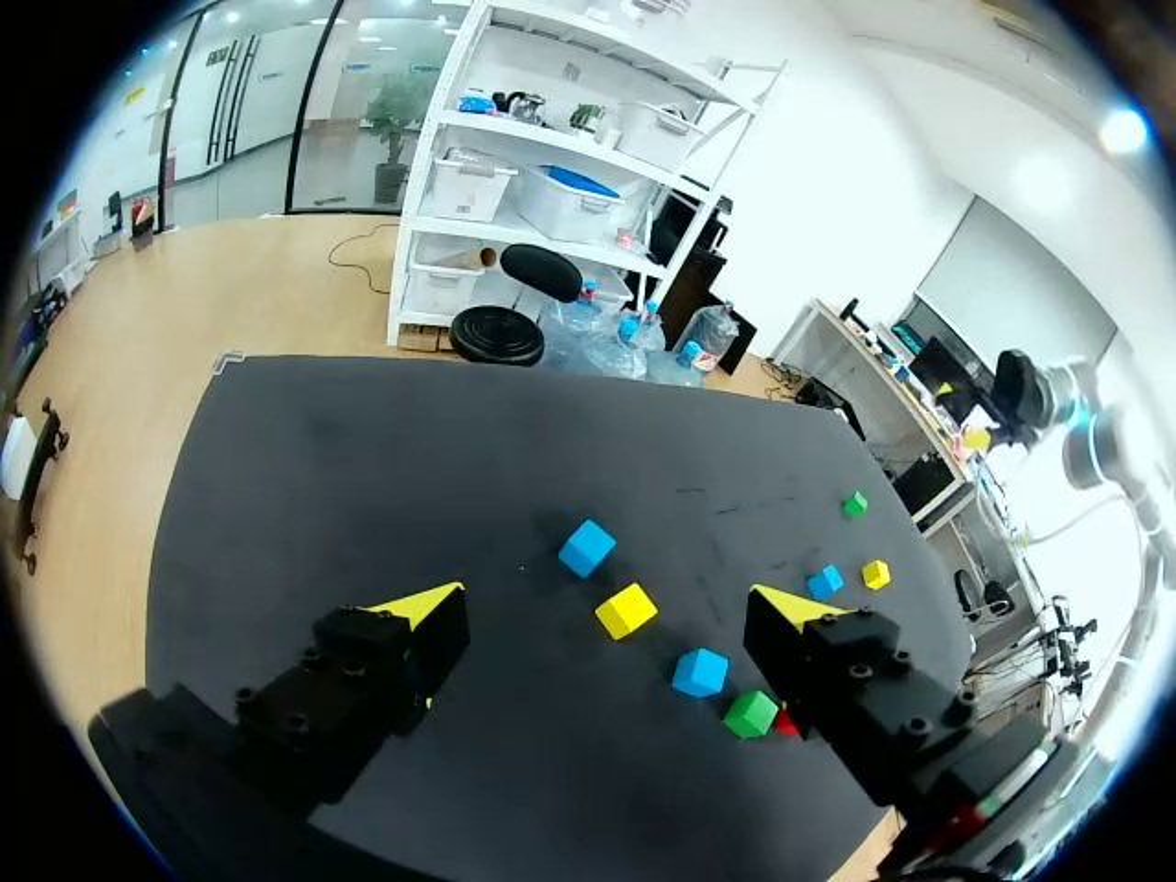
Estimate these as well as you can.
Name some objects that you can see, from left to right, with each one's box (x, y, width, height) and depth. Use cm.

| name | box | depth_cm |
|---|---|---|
| white metal shelf | [401, 200, 266, 79] | 121.1 |
| white metal shelf | [439, 110, 270, 90] | 105.9 |
| black stool | [450, 244, 132, 124] | 111.2 |
| clear plastic storage bin | [516, 167, 109, 76] | 119.8 |
| clear plastic water bottle | [540, 279, 66, 90] | 134.3 |
| blue cube | [559, 520, 58, 57] | 29.2 |
| clear plastic water bottle | [566, 316, 81, 64] | 127.8 |
| yellow cube | [595, 582, 63, 57] | 26.9 |
| clear plastic water bottle | [625, 301, 42, 52] | 148.4 |
| clear plastic water bottle | [647, 340, 59, 48] | 141.1 |
| blue cube | [673, 649, 55, 49] | 25.0 |
| clear plastic water bottle | [674, 301, 65, 72] | 201.2 |
| green cube | [724, 691, 55, 48] | 23.6 |
| white desk | [772, 301, 204, 236] | 241.0 |
| blue cube | [807, 564, 38, 39] | 37.8 |
| yellow cube | [862, 560, 29, 30] | 43.2 |

